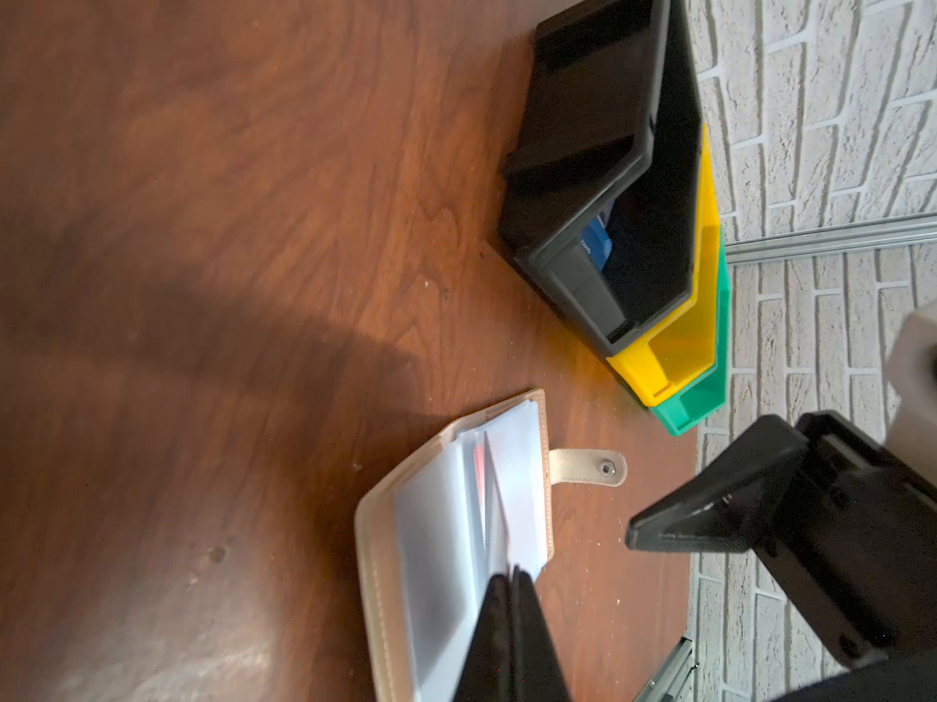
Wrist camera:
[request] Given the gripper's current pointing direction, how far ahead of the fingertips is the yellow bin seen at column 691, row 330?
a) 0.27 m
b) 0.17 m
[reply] a)
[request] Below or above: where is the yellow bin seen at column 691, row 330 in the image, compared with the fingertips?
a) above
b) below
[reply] a)
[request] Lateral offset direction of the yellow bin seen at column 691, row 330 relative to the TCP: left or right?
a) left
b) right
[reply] b)
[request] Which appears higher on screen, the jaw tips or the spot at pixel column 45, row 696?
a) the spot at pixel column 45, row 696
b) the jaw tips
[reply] b)
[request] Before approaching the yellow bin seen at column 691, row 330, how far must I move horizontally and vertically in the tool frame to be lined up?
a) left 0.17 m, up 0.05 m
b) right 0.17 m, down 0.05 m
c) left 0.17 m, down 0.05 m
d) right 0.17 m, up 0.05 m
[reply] b)
